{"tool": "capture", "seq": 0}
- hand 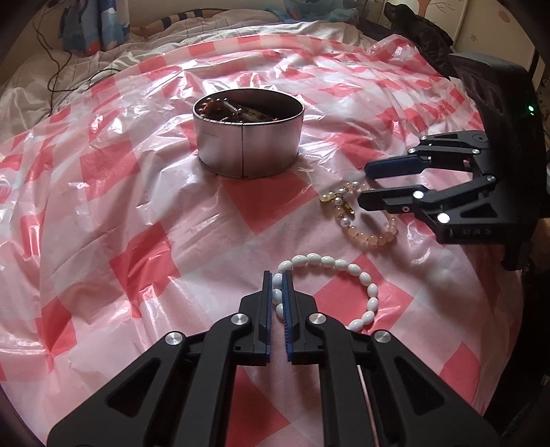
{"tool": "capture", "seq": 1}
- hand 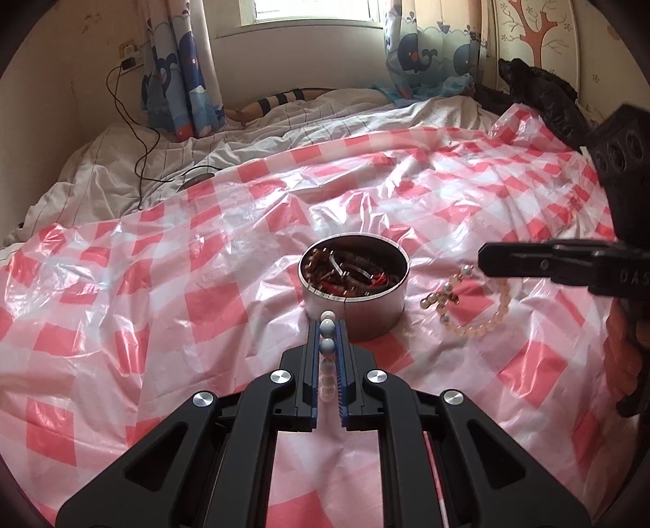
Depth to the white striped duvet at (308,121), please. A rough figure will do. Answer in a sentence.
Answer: I'd estimate 69 centimeters.
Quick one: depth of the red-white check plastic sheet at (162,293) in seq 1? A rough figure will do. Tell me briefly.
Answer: About 24 centimeters.
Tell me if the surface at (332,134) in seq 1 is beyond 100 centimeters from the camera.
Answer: No
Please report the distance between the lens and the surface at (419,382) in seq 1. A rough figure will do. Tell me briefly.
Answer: Around 17 centimeters.
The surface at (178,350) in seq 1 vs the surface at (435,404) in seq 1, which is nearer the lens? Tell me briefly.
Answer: Looks like the surface at (435,404) in seq 1.
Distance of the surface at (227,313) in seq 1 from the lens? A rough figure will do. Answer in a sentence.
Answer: The depth is 22 centimeters.
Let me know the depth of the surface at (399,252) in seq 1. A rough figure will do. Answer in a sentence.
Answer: The camera is 23 centimeters from the surface at (399,252) in seq 1.
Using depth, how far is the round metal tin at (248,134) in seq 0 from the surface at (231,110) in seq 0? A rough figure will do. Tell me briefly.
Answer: ~7 centimeters
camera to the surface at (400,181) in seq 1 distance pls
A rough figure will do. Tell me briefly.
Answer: 42 centimeters or so.
